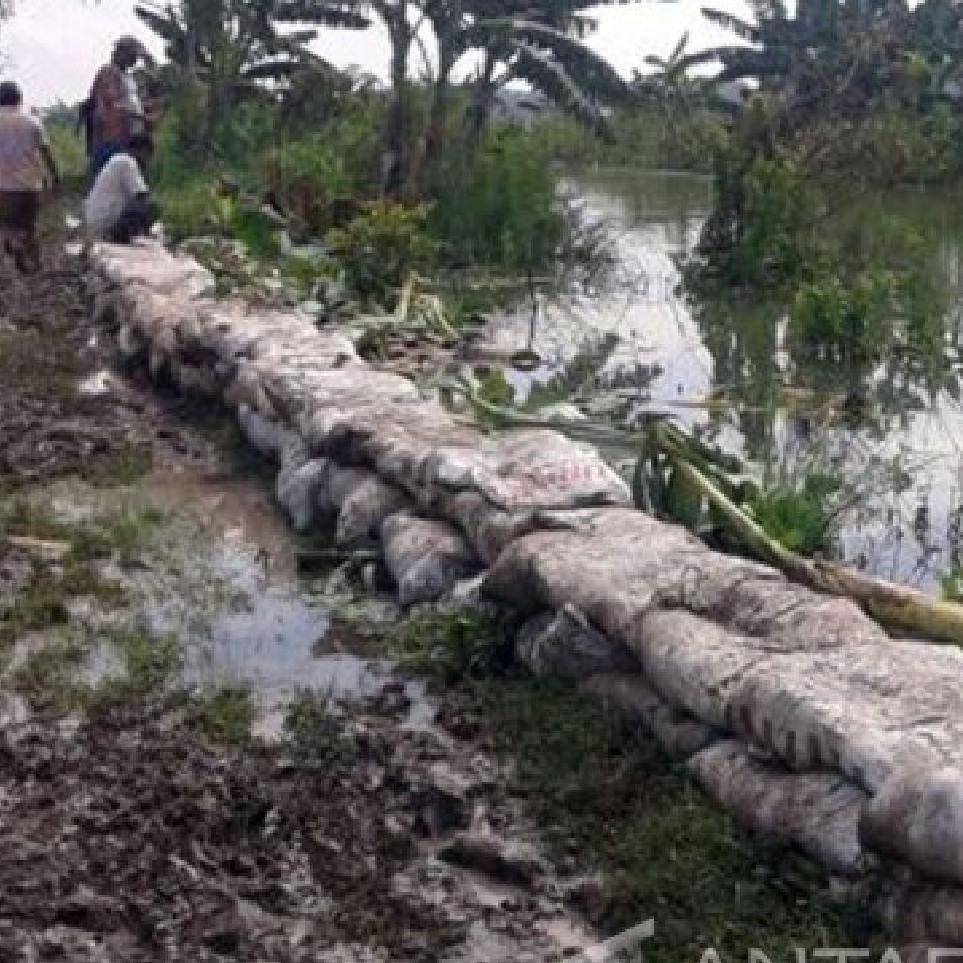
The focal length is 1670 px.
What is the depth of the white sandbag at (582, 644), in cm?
391.2
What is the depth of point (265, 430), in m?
6.508
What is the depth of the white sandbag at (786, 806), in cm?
304.1
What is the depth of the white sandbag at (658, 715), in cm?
365.2
